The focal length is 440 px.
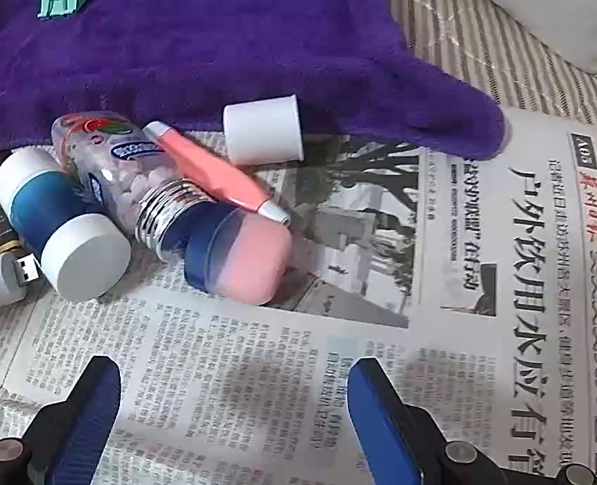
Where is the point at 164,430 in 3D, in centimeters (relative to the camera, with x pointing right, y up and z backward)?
(-4.6, -6.8, -13.9)

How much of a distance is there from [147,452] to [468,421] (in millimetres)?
113

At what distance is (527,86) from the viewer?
21.7 centimetres

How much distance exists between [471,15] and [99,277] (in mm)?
277

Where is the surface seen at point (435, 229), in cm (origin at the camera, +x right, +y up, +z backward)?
(5.8, 0.6, -17.5)

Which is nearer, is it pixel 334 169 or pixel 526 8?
pixel 334 169

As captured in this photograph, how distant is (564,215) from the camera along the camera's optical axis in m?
0.170

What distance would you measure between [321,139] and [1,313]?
0.172 meters

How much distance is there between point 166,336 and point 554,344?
0.154 metres

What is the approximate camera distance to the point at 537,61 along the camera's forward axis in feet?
0.751

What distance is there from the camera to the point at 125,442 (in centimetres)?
13.2

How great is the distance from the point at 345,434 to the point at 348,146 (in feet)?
0.408

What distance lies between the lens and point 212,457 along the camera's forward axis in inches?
5.20

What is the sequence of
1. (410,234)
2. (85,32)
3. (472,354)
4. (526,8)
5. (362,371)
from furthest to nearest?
(85,32), (526,8), (410,234), (472,354), (362,371)

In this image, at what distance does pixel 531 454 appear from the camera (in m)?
0.128

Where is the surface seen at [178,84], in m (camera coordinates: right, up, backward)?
(-0.052, 0.071, -0.180)

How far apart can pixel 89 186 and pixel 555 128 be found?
0.221m

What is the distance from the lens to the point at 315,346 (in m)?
0.155

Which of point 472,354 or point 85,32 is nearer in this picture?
point 472,354

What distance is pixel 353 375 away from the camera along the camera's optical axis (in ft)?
0.371

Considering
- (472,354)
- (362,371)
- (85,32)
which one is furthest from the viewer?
(85,32)

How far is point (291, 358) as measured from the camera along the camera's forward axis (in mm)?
153

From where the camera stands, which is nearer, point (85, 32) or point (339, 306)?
point (339, 306)
